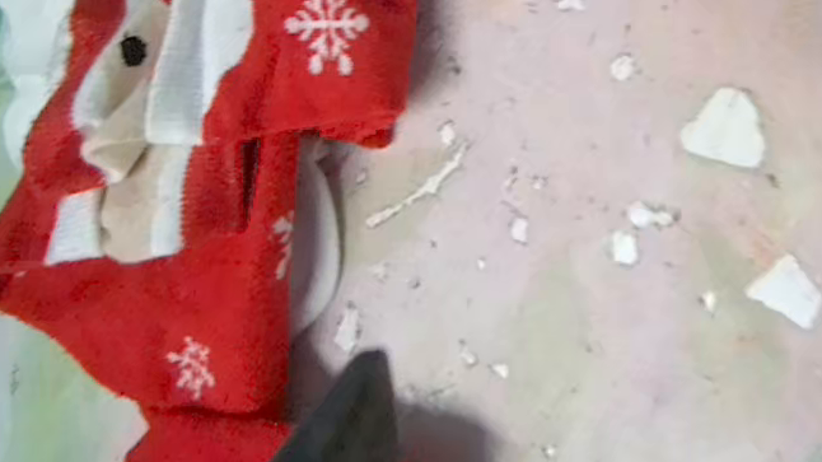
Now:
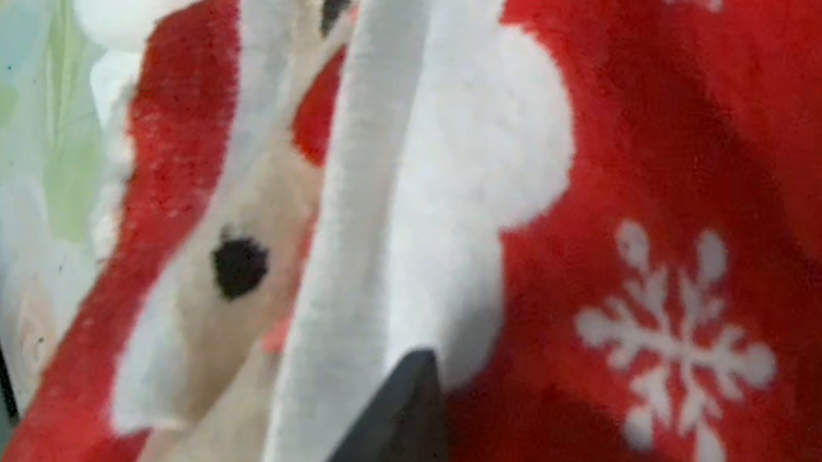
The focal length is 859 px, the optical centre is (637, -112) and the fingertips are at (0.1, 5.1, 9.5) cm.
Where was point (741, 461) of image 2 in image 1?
[358, 64]
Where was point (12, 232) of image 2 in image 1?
out of view
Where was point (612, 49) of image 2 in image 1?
out of view
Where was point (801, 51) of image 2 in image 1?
out of view
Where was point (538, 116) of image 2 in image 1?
out of view
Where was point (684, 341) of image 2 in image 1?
[330, 19]
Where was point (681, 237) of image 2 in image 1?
out of view
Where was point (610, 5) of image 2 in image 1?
out of view
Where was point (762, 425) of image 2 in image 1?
[365, 46]
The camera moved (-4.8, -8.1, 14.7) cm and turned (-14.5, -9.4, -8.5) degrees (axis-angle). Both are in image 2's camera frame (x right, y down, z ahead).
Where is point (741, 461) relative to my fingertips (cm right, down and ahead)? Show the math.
Same point in image 1: (358, 64)
Lens distortion: small
Corrected for the turn = (358, 64) rotated by (14.5, 9.4, 8.5) degrees = (504, -189)
Disparity in y = -189 − 461 = -650 px
Pixels from centre = -189 − (-112) = -77 px
Depth = (focal length × move down − pixels from centre × move ahead) / disparity = (859 × (-8.1) − (-77) × 14.7) / (-650) = (-6957.9 − (-1131.9)) / (-650) = -5826 / (-650) = 9.0 cm
Right of the camera ≈ 1.1 cm
Down from the camera ≈ 5.6 cm
From the fingertips = (right, down, depth) − fingertips = (1.1, 5.6, 9.0) − (0.1, 5.1, 9.5) = (1.0, 0.5, -0.5) cm
If I closed now, would that point be between the fingertips? yes
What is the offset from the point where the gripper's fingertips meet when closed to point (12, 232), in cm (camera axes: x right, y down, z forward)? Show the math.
Same point in image 1: out of view, so can't triangulate
Depth ≈ 25.4 cm
Right of the camera ≈ -18.6 cm
Down from the camera ≈ 9.5 cm
From the fingertips = (right, down, depth) − fingertips = (-18.6, 9.5, 25.4) − (0.1, 5.1, 9.5) = (-18.7, 4.4, 15.9) cm
If I closed now, would that point be between the fingertips? no
